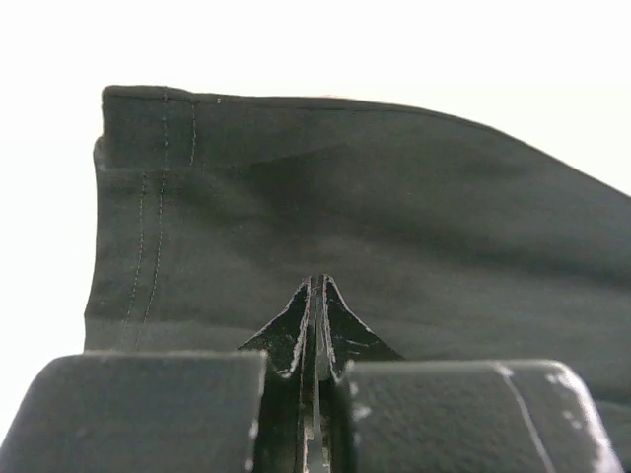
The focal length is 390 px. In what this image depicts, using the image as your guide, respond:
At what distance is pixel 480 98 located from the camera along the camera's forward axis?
0.432 feet

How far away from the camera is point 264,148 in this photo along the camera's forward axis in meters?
0.129

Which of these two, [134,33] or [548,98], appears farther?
[548,98]

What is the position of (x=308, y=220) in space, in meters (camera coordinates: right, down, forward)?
(-0.005, -0.007, 0.154)

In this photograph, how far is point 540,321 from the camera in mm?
209

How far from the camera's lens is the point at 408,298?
18.7cm

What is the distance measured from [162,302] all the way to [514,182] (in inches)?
6.08

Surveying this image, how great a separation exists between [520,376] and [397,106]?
0.113 m

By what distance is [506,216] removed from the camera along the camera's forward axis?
0.164 metres

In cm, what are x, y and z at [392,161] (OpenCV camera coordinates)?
(2.6, -2.8, 14.2)

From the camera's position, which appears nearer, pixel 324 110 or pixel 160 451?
pixel 160 451

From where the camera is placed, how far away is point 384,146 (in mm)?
138

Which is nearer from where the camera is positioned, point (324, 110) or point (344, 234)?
point (324, 110)

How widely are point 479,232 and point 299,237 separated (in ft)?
0.255

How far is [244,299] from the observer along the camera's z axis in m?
0.170

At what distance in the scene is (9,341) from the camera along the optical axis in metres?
0.169

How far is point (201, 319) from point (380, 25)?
13.7 cm

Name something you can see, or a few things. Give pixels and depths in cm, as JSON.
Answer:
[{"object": "stitched hem", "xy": [148, 227], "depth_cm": 14.7}, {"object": "black t-shirt", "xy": [394, 217], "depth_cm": 15.6}]
